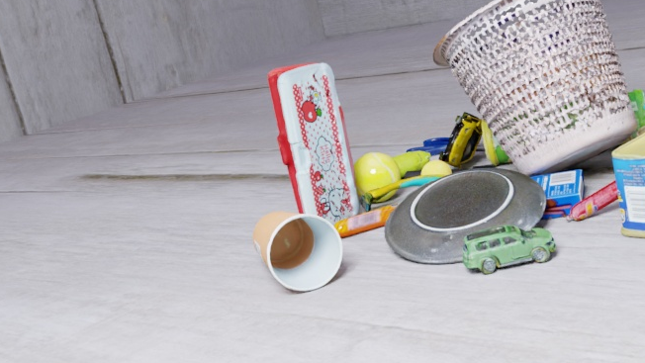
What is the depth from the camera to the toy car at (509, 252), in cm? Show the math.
Edge pixels: (462, 257), (554, 238)
True size across the line of sight ≈ 9.0 cm
Apparent size = √((554 - 462)² + (257 - 238)²) = 94 px
Focal length ≈ 910 px
Depth = focal length × true size / apparent size = 910 × 9.0 / 94 = 87.1 cm
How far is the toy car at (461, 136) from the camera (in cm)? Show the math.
Edge pixels: (475, 115), (451, 166)
True size across the line of sight ≈ 7.7 cm
Apparent size = √((475 - 451)² + (166 - 115)²) = 56 px
Depth = focal length × true size / apparent size = 910 × 7.7 / 56 = 125.1 cm
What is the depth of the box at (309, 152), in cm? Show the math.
Edge pixels: (298, 64), (330, 222)
True size across the line of sight ≈ 19.4 cm
Apparent size = √((330 - 298)² + (222 - 64)²) = 161 px
Depth = focal length × true size / apparent size = 910 × 19.4 / 161 = 109.7 cm
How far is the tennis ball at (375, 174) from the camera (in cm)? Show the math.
Edge pixels: (354, 174), (401, 174)
True size across the line of sight ≈ 6.1 cm
Apparent size = 401 - 354 = 47 px
Depth = focal length × true size / apparent size = 910 × 6.1 / 47 = 118.1 cm
